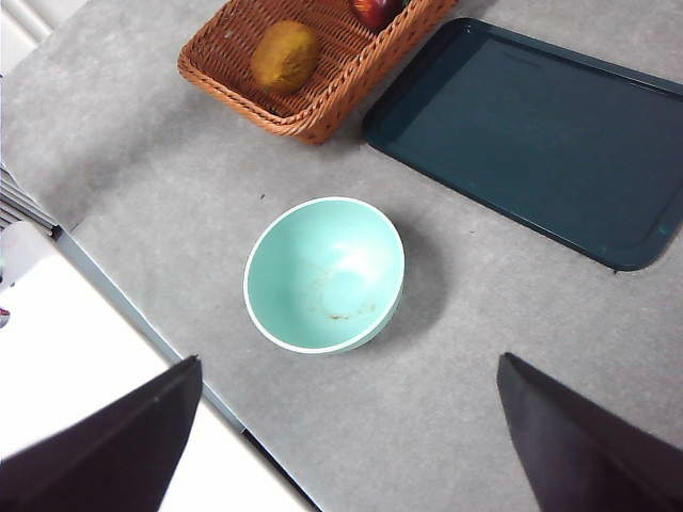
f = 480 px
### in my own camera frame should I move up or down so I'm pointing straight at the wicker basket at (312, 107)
up

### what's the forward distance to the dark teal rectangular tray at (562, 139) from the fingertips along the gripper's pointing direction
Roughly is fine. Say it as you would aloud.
twenty-nine centimetres

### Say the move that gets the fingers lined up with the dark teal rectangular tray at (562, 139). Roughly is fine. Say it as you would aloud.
right: seventeen centimetres, up: two centimetres

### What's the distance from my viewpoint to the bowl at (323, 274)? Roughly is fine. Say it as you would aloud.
forty centimetres

